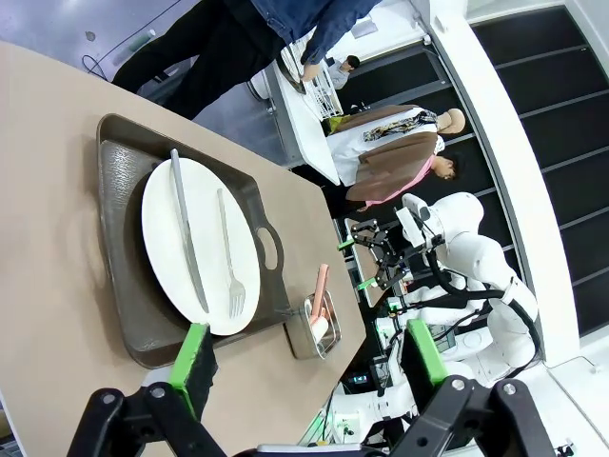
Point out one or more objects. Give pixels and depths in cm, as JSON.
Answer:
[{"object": "plate", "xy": [195, 243], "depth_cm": 45.1}]

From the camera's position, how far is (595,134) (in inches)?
133.45

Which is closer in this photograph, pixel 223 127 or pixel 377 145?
pixel 377 145

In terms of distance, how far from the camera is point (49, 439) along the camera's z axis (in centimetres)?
18.5

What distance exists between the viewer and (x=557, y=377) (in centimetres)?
315.7

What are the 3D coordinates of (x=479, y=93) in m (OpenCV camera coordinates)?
(2.411, -1.920, 4.060)

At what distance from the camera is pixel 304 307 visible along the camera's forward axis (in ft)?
2.054

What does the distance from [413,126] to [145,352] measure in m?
2.074

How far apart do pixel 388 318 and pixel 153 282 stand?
2035 mm

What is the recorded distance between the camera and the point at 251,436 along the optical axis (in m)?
0.431

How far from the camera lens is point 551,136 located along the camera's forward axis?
3686mm

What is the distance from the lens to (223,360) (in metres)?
0.442

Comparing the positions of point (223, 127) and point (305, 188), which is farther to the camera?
point (223, 127)

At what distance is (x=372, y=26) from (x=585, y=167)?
11.528ft

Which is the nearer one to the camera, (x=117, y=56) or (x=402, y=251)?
(x=402, y=251)

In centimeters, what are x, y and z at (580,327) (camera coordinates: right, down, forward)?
(374.3, 127.3, 346.4)

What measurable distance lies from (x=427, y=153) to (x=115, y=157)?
6.397 feet

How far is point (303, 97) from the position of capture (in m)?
1.599
